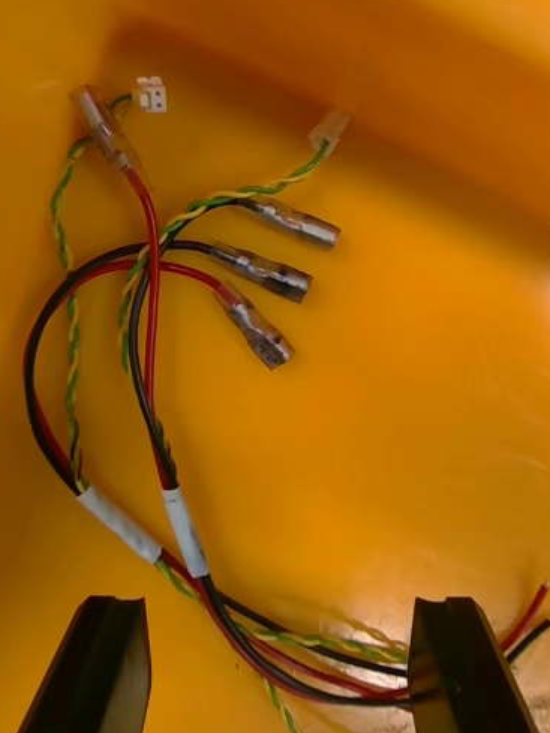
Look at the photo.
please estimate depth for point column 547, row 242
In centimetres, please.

12.5 centimetres.

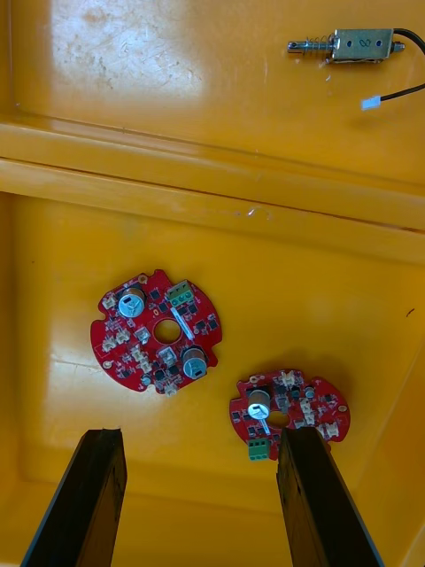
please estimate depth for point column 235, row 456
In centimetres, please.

29.9 centimetres.

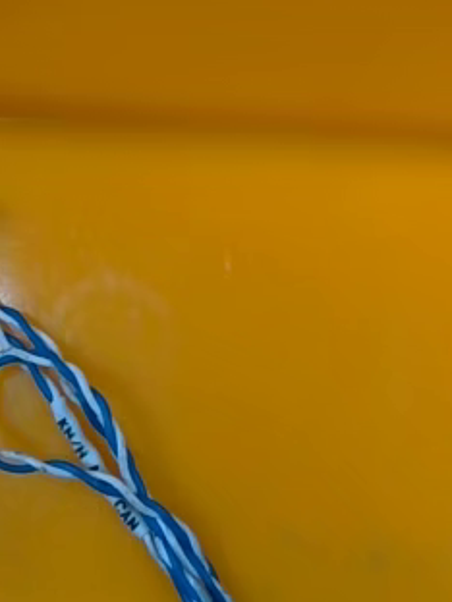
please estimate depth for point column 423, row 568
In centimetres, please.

10.7 centimetres.

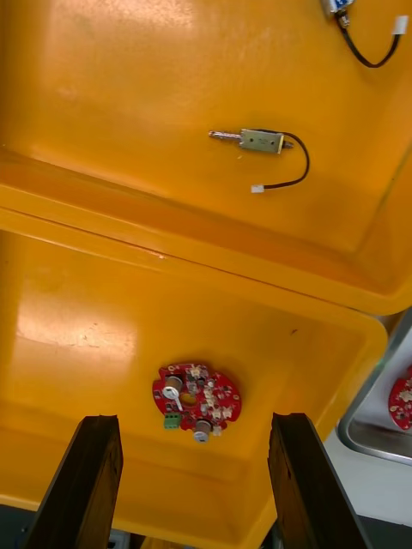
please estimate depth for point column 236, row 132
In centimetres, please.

25.0 centimetres.

